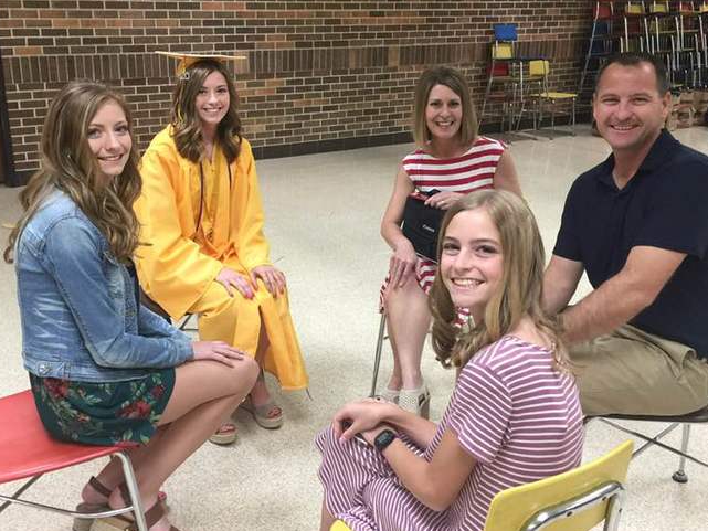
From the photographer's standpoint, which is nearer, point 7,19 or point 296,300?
point 296,300

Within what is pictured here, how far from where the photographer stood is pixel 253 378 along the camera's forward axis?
1951mm

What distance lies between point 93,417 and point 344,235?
3083 millimetres

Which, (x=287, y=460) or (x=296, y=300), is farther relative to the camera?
(x=296, y=300)

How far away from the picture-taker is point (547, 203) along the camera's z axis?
215 inches

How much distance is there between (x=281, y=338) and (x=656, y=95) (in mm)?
1395

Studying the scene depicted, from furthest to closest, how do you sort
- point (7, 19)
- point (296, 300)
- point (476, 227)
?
point (7, 19)
point (296, 300)
point (476, 227)

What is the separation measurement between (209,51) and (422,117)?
4.04 m

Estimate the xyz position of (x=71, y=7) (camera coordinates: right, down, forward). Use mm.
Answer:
(-2169, -1982, 5235)

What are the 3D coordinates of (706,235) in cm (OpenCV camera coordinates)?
(85, -7, 172)

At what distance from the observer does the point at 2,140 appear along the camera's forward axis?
5.42 m

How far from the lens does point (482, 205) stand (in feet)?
4.28

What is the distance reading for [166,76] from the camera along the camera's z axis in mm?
5862

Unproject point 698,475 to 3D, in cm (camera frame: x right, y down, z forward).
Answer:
(113, 69, 238)

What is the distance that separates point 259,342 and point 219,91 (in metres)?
0.91

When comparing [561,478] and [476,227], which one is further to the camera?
[476,227]

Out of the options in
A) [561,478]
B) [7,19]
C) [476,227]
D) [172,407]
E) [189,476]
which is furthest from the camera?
[7,19]

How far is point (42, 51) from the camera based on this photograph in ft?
17.1

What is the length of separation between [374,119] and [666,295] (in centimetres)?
567

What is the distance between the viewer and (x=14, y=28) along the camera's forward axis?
5.05 metres

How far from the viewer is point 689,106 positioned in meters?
8.76

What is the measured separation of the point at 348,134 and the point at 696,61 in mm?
5048

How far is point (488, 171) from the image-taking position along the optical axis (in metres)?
2.60
